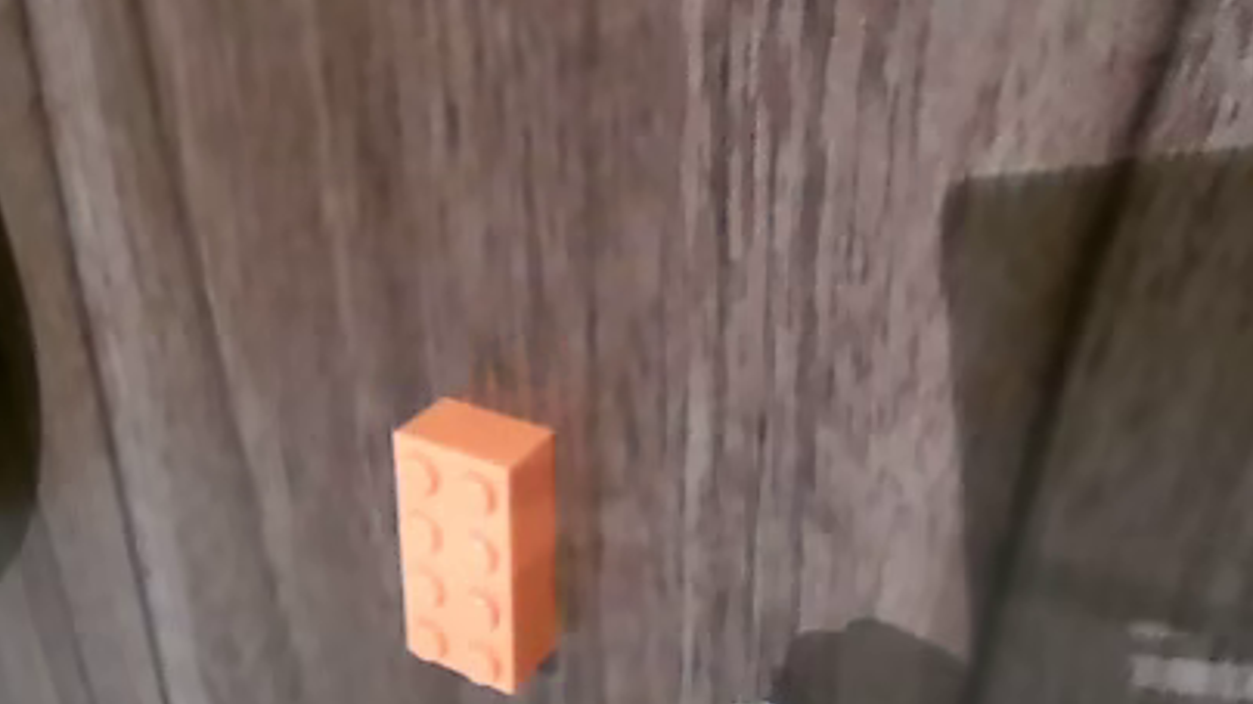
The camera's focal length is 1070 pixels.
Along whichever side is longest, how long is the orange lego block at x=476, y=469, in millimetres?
Estimated 34 millimeters.
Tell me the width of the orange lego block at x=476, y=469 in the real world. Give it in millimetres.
Around 19 millimeters across.
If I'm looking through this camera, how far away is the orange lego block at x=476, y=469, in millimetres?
It's roughly 124 millimeters from the lens.
